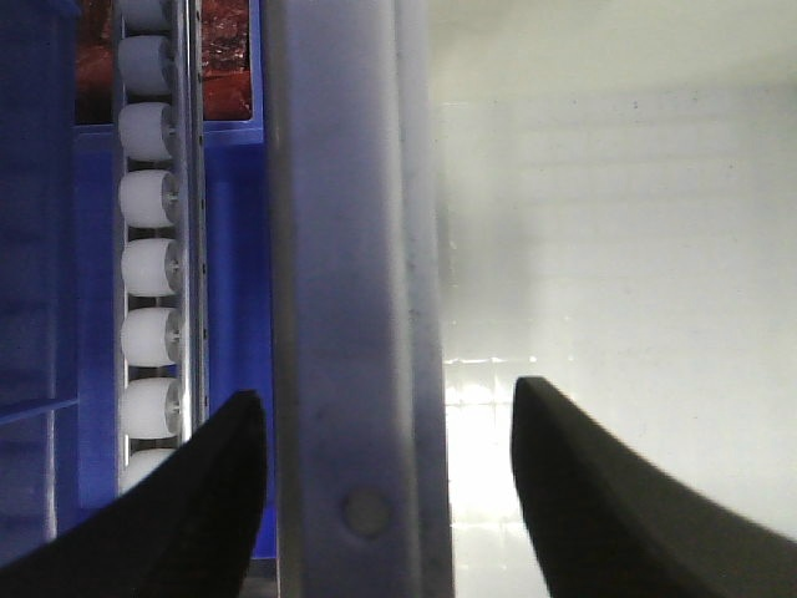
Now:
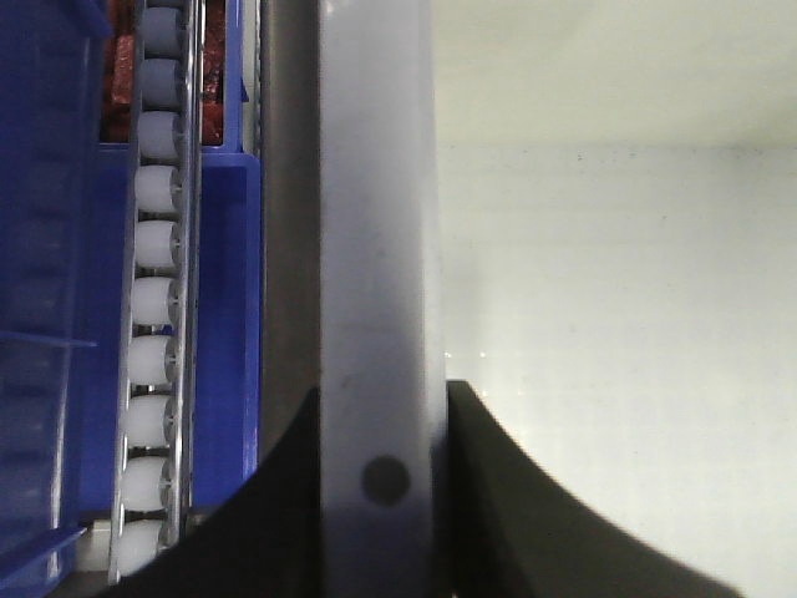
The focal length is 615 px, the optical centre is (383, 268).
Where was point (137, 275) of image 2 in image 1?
[130, 307]
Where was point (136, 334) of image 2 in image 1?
[132, 377]
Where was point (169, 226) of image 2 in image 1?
[164, 245]
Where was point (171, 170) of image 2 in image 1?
[163, 175]
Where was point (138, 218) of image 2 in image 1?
[128, 237]
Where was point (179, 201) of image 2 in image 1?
[176, 212]
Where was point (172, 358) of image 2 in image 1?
[176, 405]
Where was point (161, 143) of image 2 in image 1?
[149, 142]
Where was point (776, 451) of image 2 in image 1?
out of view
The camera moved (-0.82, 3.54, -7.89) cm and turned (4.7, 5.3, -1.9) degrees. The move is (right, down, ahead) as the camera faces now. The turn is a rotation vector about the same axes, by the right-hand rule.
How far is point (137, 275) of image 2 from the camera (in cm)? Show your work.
Match in image 1: (130, 307)
Lens distortion: small
Corrected for the turn = (130, 307) rotated by (-4.7, -5.3, 1.9) degrees = (56, 351)
Shift in x = 56 - 137 = -81 px
Pixels from centre = 56 - 383 = -327 px
Depth = (focal length * move right - pixels from centre * move ahead) / shift = (615 * (-0.82) - (-327) * (-7.89)) / (-81) = (-504.3 - 2580.03) / (-81) = -3084.33 / (-81) = 38.1 cm
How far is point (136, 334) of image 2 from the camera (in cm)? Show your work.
Match in image 1: (132, 377)
Lens distortion: small
Corrected for the turn = (132, 377) rotated by (-4.7, -5.3, 1.9) degrees = (53, 426)
Shift in y = 426 - 334 = 92 px
Pixels from centre = 426 - 268 = 158 px
Depth = (focal length * move down - pixels from centre * move ahead) / shift = (615 * 3.54 - 158 * (-7.89)) / 92 = (2177.1 - (-1246.62)) / 92 = 3423.72 / 92 = 37.2 cm
